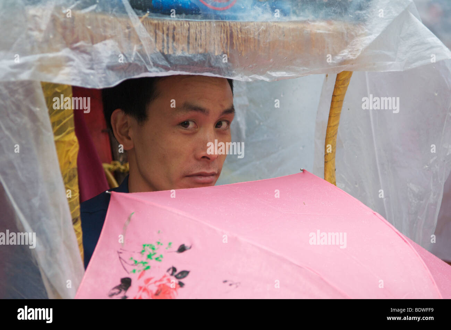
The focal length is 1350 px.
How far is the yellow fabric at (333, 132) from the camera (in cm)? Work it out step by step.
Edge pixels: (343, 70), (328, 181)
Physical size ≈ 17.5 cm
Size in pixels = √((343 − 328)² + (181 − 70)²) = 112 px
Depth = focal length × physical size ÷ size in pixels = 1350 × 17.5 ÷ 112 = 210.9 cm
